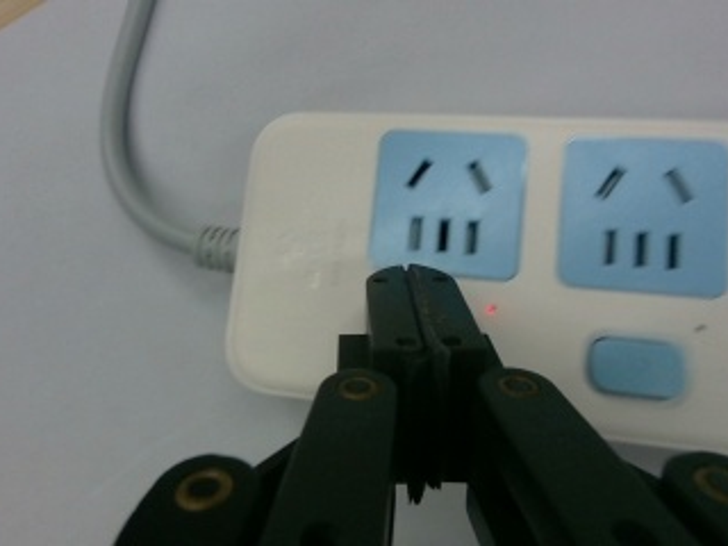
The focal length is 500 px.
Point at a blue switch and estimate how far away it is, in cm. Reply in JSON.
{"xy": [635, 367], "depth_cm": 10.1}
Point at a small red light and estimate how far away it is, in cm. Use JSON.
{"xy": [492, 310], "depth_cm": 10.9}
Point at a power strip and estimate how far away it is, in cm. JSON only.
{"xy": [613, 171], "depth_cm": 10.8}
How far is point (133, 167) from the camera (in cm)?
16.6
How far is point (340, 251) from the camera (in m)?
0.12
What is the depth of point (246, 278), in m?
0.12
